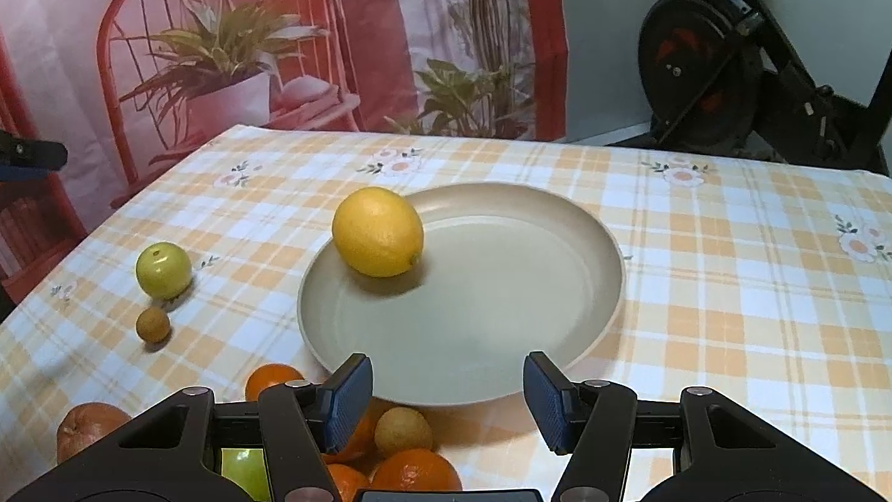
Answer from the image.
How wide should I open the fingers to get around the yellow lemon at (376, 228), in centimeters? Maybe 6.0 cm.
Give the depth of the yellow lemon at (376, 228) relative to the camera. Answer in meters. Maybe 0.290 m.
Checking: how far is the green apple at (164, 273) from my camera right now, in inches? The green apple at (164, 273) sits about 12.5 in away.
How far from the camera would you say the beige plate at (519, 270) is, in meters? 0.301 m or so.
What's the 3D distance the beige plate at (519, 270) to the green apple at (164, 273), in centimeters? Somewhere around 26.7 cm.
